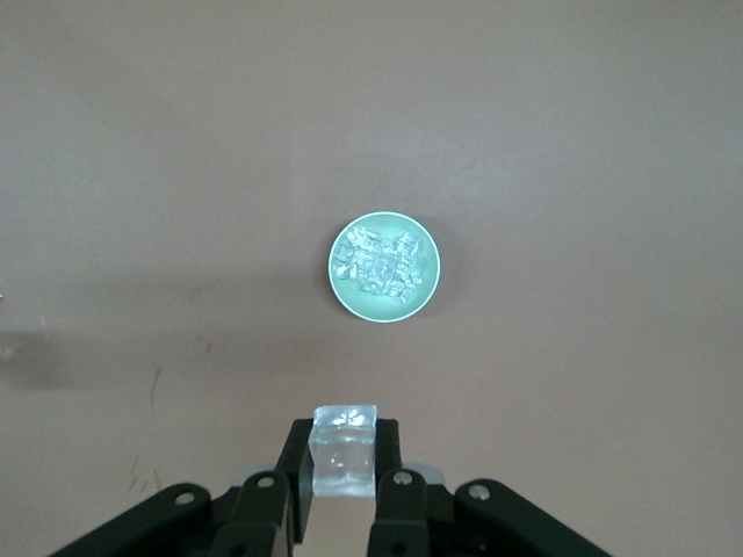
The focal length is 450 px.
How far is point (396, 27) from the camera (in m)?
0.55
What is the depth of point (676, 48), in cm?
56.1
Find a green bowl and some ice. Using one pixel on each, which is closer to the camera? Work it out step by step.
Green bowl: pixel (375, 308), depth ~ 57.6 cm
Ice: pixel (344, 429), depth ~ 14.0 cm
Compare the depths: 14.0 < 57.6
Answer: ice
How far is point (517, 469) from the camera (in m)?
0.64
